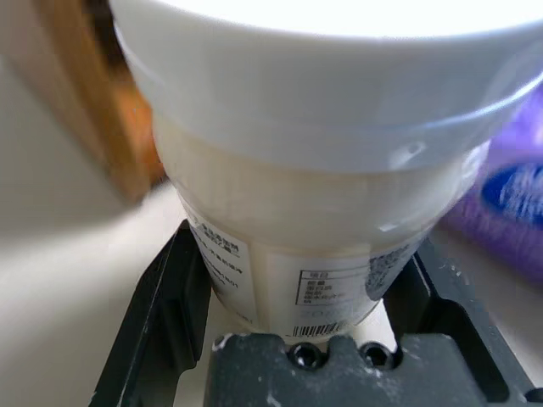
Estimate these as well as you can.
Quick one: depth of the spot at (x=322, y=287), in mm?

65 mm

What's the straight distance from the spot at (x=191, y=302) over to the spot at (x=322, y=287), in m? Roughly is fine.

0.03 m

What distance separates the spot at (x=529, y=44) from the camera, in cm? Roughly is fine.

4 cm

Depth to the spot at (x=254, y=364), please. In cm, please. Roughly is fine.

6 cm

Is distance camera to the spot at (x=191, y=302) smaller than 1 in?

no

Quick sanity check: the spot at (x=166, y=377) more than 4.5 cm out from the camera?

yes

